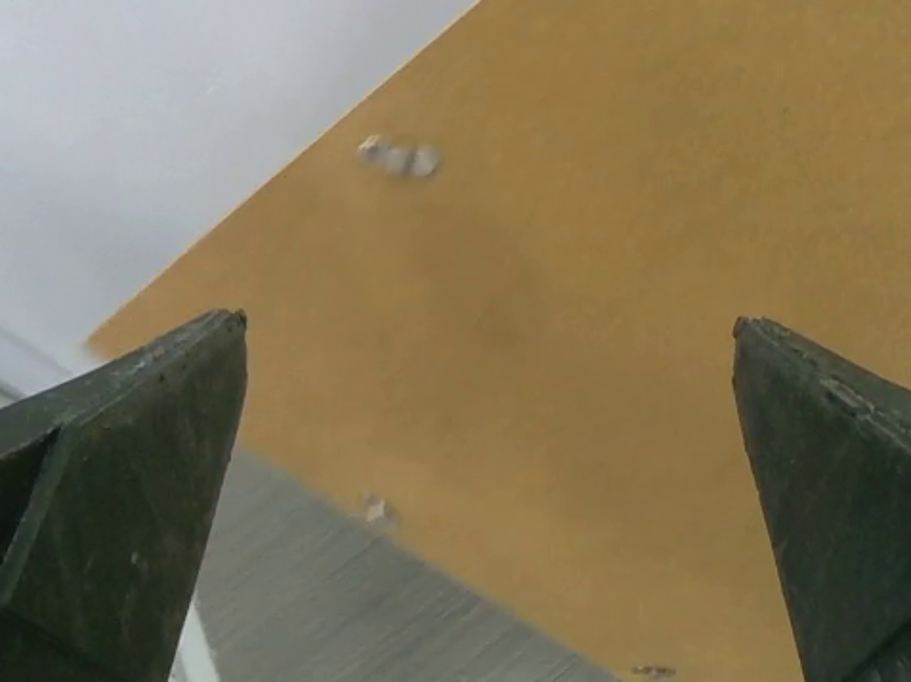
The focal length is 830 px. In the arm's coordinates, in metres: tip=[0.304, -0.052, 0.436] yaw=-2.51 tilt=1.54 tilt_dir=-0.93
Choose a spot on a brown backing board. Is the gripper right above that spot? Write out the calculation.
Brown backing board: at (745, 107)
Where the gripper would land: (700, 655)
Error right in the picture ~ 0.059 m
Error up in the picture ~ 0.099 m
Picture right, in the arm's axes = (cos(yaw), sin(yaw)) = (cos(-2.51), sin(-2.51)) = (-0.807, -0.590)
Picture up, in the arm's axes = (-sin(yaw), cos(yaw)) = (0.590, -0.807)
Move = error right * picture right + error up * picture up = 0.059 * (-0.807, -0.590) + 0.099 * (0.590, -0.807) = (0.011, -0.115) m
Goal = tip + move = (0.304, -0.052) + (0.011, -0.115) = (0.315, -0.167) m
Distance to move = sqrt(0.011**2 + (-0.115)**2) = 0.116 m
Lined up (within 0.02 m)? 0.116 >= 0.02, so no
